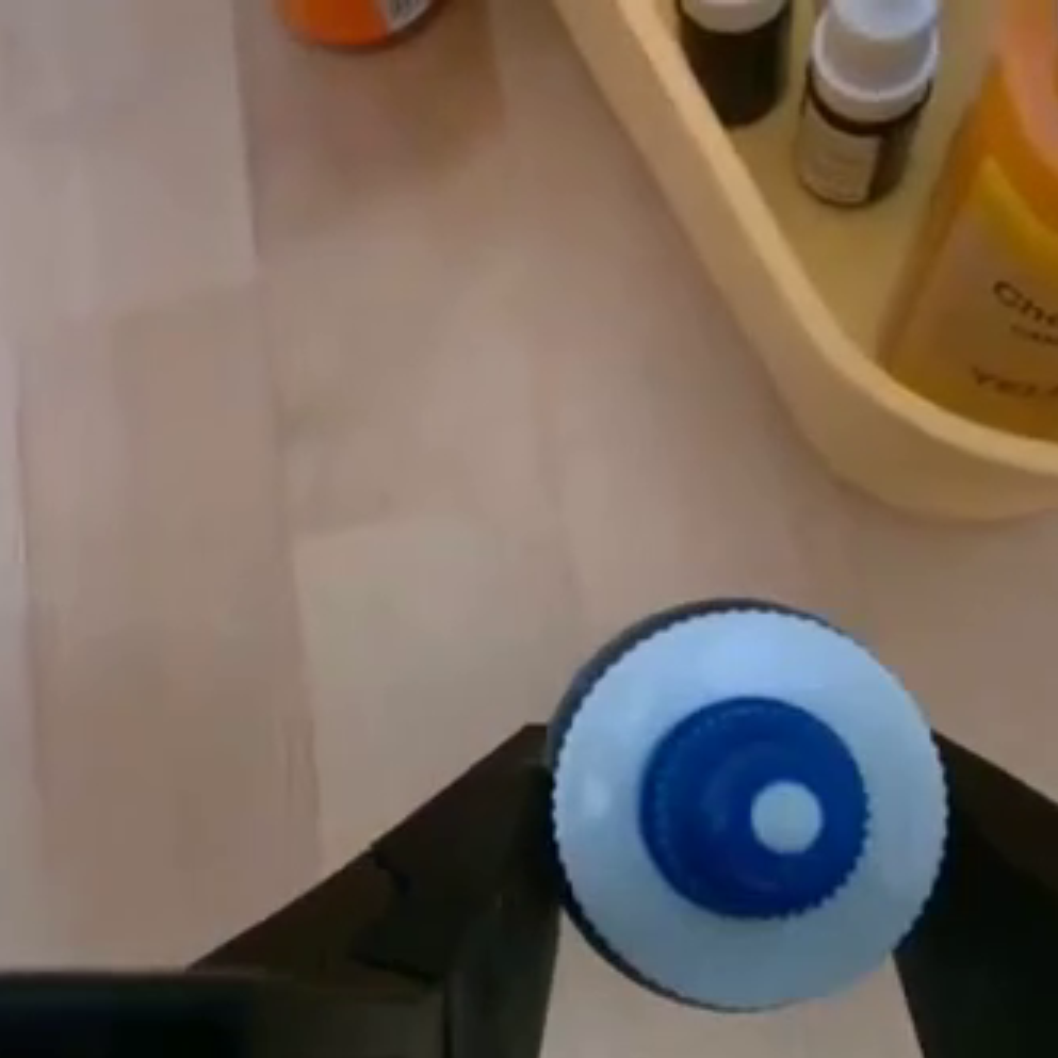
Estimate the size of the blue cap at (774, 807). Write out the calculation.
True span ≈ 1.5 cm
Endpoints: (640, 807), (867, 807)
Span in the image = 867 − 640 = 227 px
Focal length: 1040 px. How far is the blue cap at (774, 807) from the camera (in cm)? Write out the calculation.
Depth = focal length × true span / span in the image = 1040 × 1.5 / 227 = 6.9 cm
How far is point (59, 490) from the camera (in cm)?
17.9
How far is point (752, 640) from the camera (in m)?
0.074
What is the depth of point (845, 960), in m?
0.072
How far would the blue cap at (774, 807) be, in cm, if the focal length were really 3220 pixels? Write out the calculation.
Depth = focal length × true span / span in the image = 3220 × 1.5 / 227 = 21.3 cm
